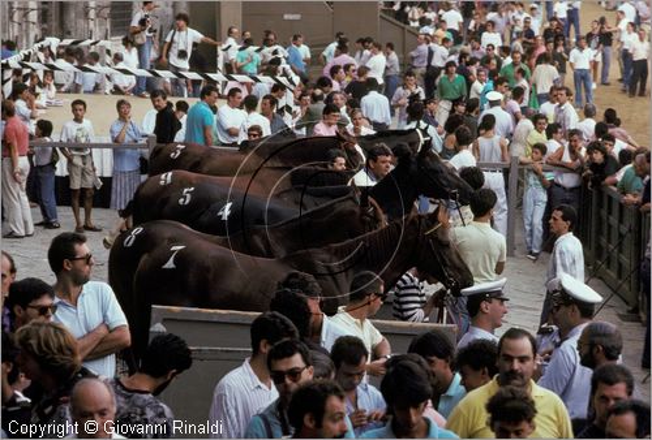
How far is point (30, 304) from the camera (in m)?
10.26
